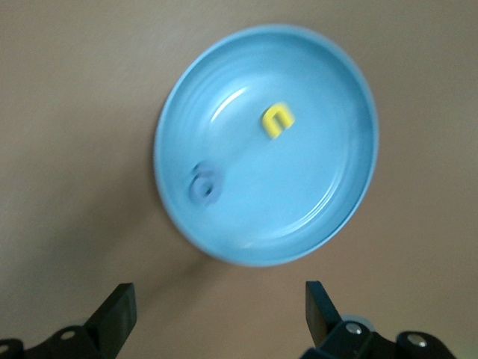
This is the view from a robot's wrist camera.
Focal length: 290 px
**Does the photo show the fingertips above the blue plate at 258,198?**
Nope.

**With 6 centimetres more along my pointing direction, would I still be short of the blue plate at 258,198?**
Yep.

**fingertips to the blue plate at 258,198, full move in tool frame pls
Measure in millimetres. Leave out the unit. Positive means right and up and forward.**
[28, 32, 104]

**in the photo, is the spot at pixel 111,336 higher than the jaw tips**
Nope.

